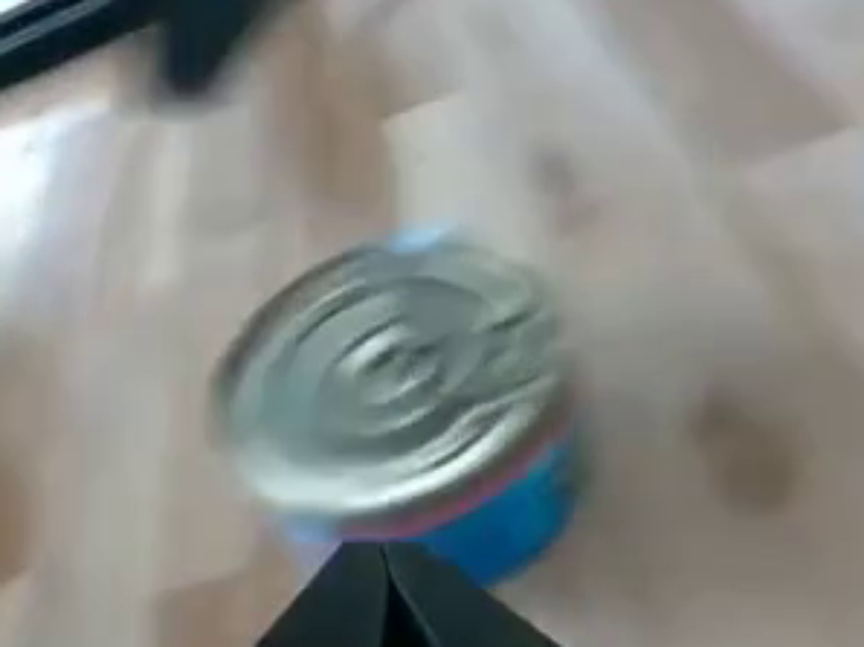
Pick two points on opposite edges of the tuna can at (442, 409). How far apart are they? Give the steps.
Actual span ≈ 7.9 cm
Edges: (216, 409), (569, 409)
Span in pixels = 569 − 216 = 353 px
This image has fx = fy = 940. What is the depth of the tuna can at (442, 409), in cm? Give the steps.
Depth = focal length × actual span / span in pixels = 940 × 7.9 / 353 = 21.0 cm
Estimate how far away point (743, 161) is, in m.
0.28
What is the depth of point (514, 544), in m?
0.21
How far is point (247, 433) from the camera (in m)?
0.21
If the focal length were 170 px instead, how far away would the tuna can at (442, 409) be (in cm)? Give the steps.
Depth = focal length × actual span / span in pixels = 170 × 7.9 / 353 = 3.8 cm
